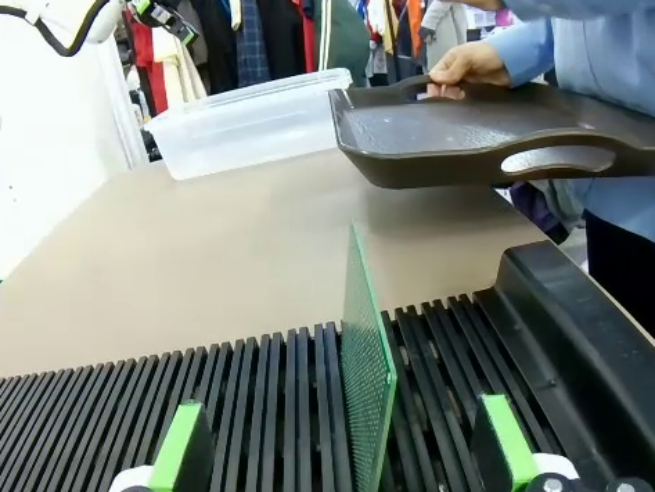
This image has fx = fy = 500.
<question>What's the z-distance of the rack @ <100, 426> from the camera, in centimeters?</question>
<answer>23.7</answer>
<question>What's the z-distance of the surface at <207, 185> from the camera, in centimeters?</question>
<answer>71.7</answer>
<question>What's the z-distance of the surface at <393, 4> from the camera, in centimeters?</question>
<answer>335.5</answer>
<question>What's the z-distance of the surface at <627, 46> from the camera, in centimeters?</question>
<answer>38.8</answer>
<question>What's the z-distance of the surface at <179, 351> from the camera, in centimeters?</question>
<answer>29.4</answer>
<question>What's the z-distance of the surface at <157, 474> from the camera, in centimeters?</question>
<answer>10.3</answer>
